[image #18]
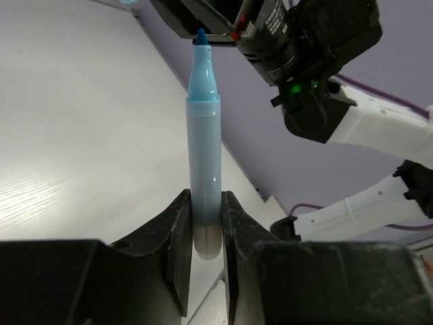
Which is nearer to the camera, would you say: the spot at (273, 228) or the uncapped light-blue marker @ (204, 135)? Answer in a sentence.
Of the spot at (273, 228) and the uncapped light-blue marker @ (204, 135), the one in front from the camera's view is the uncapped light-blue marker @ (204, 135).
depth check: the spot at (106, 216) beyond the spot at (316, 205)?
nope
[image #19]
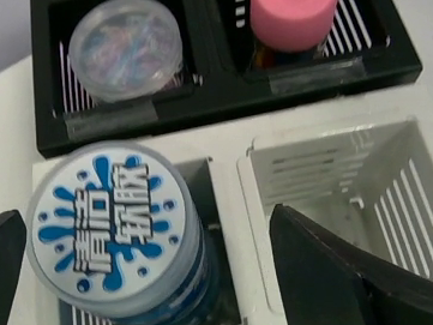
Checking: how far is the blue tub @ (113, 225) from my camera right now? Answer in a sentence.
Along the camera's viewing axis, the blue tub @ (113, 225) is 168 millimetres out.
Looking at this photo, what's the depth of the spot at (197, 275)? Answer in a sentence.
Seen from the camera, the spot at (197, 275) lies at a depth of 186 millimetres.
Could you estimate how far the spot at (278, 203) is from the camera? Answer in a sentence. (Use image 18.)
The camera depth at the spot at (278, 203) is 832 millimetres.
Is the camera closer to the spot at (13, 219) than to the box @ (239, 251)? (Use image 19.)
yep
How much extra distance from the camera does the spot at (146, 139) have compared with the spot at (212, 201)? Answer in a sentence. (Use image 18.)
From the viewpoint, the spot at (146, 139) is farther than the spot at (212, 201) by approximately 425 millimetres.
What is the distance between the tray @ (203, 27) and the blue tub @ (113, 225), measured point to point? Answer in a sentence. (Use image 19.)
Taking depth into account, the tray @ (203, 27) and the blue tub @ (113, 225) are 123 millimetres apart.
